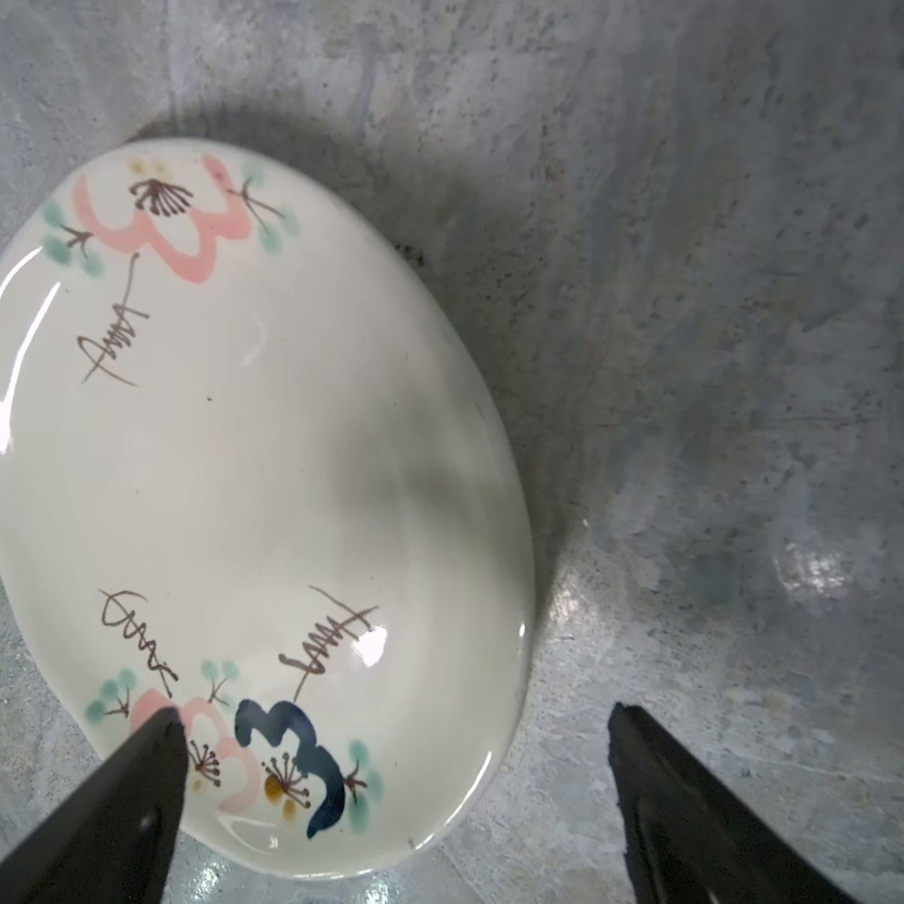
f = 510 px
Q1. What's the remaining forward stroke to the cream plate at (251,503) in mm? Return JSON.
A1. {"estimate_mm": 72}

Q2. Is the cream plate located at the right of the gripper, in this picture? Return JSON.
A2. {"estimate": false}

